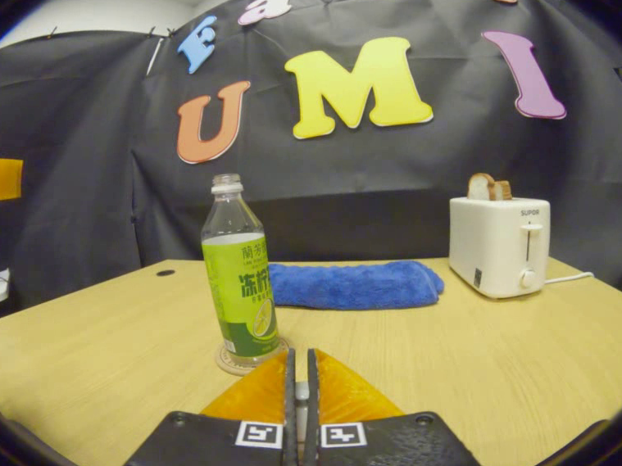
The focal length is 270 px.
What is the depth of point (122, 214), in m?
0.933
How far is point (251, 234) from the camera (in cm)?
23.4
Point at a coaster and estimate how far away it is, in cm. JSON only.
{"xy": [239, 369], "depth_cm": 24.8}
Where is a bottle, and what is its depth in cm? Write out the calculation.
Position in the image: (232, 233)
Edges: (208, 274), (267, 266)
Size in pixels = sqrt((267 - 208)**2 + (274 - 266)**2) = 60 px
True size ~ 5.5 cm
Depth = focal length * true size / size in pixels = 270 * 5.5 / 60 = 24.8 cm
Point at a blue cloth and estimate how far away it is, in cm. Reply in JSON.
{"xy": [392, 286], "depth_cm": 42.4}
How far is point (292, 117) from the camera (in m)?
0.677
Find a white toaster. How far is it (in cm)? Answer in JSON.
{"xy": [497, 228], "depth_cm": 32.1}
